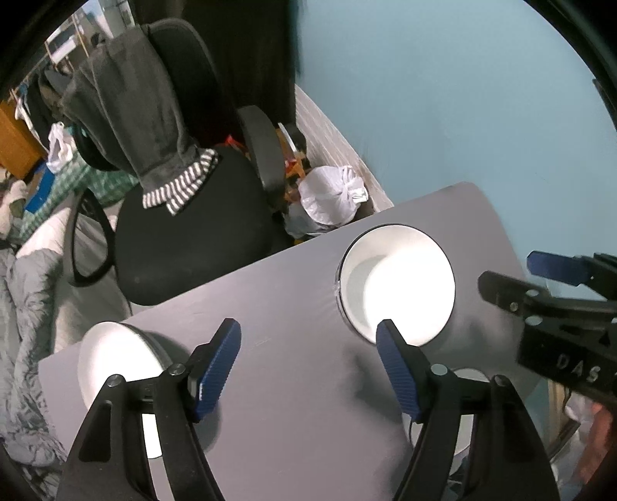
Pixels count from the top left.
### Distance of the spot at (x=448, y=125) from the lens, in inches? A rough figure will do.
approximately 12 inches

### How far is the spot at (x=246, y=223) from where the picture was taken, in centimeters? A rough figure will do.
approximately 54 centimeters

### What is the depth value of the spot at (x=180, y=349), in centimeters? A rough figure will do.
approximately 24 centimeters

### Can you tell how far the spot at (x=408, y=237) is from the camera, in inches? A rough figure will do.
approximately 8 inches

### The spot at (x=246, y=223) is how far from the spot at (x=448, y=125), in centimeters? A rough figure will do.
approximately 48 centimeters

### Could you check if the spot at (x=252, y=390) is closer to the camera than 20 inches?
yes

